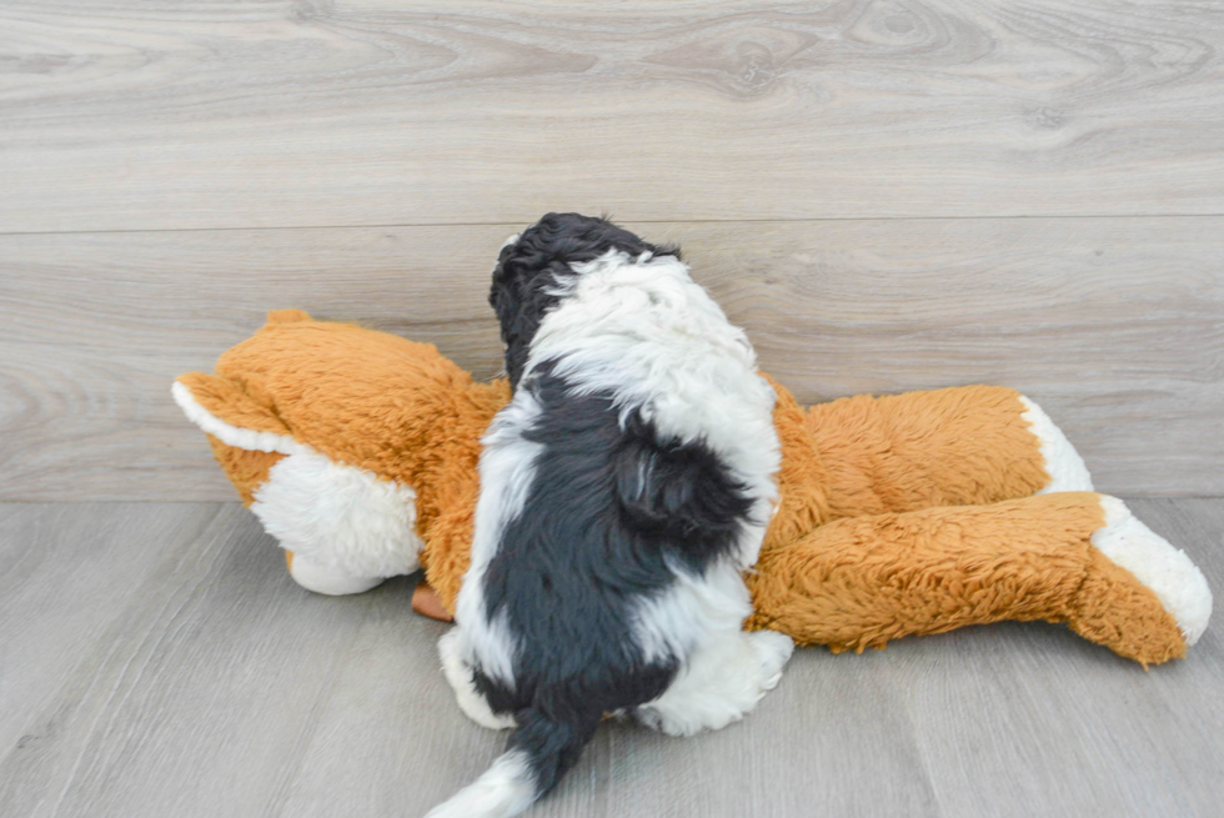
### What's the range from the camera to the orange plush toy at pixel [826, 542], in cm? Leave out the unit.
58.5

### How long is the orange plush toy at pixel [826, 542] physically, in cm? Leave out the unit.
58.0

